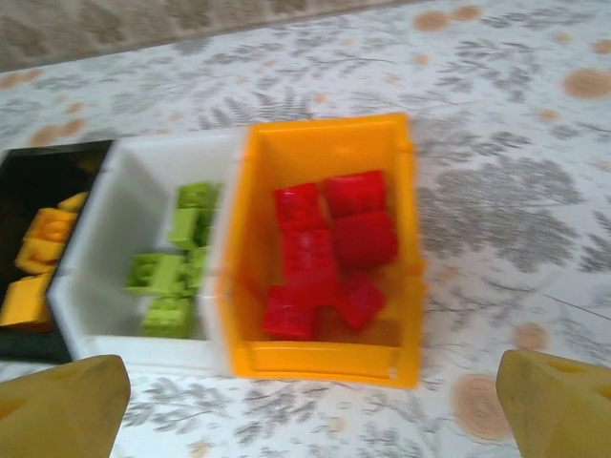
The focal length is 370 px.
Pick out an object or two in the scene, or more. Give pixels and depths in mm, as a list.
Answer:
- white bin (143,172): 327 mm
- orange bin (315,153): 294 mm

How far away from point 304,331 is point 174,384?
12.1 centimetres

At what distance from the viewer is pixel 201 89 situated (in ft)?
1.489

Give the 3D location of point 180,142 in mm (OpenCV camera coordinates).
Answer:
(-102, -69, 299)

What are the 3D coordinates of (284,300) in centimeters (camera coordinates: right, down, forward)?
(-1.6, 4.8, 25.0)

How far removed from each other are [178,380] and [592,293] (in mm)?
306

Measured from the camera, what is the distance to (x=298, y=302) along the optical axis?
23.8 cm

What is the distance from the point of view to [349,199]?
29.7cm

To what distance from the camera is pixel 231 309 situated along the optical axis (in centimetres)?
22.5

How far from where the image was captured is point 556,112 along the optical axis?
332 mm

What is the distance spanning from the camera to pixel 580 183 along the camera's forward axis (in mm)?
295

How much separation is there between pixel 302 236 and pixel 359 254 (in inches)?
2.11

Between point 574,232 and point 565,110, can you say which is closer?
point 574,232

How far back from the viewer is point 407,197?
231 mm

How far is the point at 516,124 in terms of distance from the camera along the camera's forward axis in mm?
335

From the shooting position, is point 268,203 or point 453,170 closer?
point 268,203

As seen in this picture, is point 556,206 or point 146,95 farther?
point 146,95

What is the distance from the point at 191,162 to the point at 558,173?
30.4 centimetres
